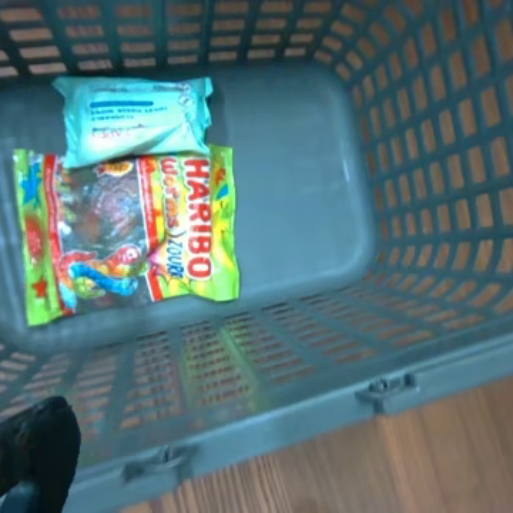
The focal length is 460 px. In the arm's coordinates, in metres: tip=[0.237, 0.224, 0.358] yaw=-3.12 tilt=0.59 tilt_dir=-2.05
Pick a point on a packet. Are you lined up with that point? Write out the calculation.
Packet: at (124, 220)
Spot straight below the gripper: (201, 313)
Gap right in the image: about -0.065 m
Gap up in the image: about 0.077 m
Image right, in the arm's axes = (cos(yaw), sin(yaw)) = (cos(-3.12), sin(-3.12)) = (-1.000, -0.022)
Image up, in the arm's axes = (-sin(yaw), cos(yaw)) = (0.022, -1.000)
Move = gap right * image right + gap up * image up = -0.065 * (-1.000, -0.022) + 0.077 * (0.022, -1.000) = (0.067, -0.076) m
New position = tip + move = (0.237, 0.224) + (0.067, -0.076) = (0.304, 0.148) m
Length of the move = sqrt(0.067^2 + (-0.076)^2) = 0.101 m
Lined up (within 0.02 m)? 0.101 >= 0.02, so no
